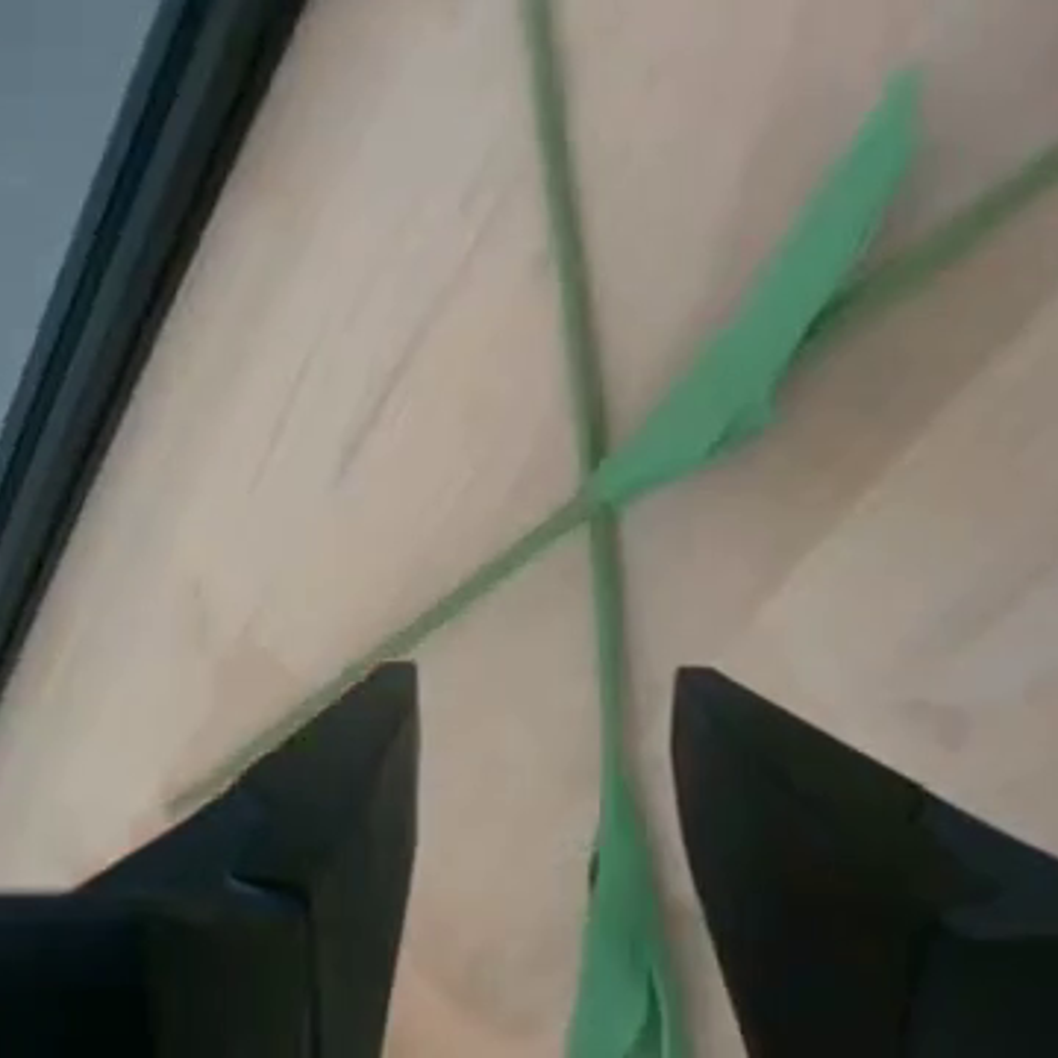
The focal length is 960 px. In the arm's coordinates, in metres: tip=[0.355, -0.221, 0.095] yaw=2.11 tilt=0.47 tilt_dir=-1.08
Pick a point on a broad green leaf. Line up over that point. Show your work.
Broad green leaf: at (709, 415)
Spot straight below the gripper: (741, 480)
Gap right in the image ≈ -0.008 m
Gap up in the image ≈ 0.013 m
Image right, in the arm's axes = (cos(yaw), sin(yaw)) = (cos(2.11), sin(2.11)) = (-0.513, 0.858)
Image up, in the arm's axes = (-sin(yaw), cos(yaw)) = (-0.858, -0.513)
Move = gap right × image right + gap up × image up = -0.008 × (-0.513, 0.858) + 0.013 × (-0.858, -0.513) = (-0.007, -0.014) m
New position = tip + move = (0.355, -0.221) + (-0.007, -0.014) = (0.348, -0.235) m
Distance to move = √((-0.007)² + (-0.014)²) = 0.016 m
Lined up before moving (within 0.02 m)? 0.016 < 0.02, so yes
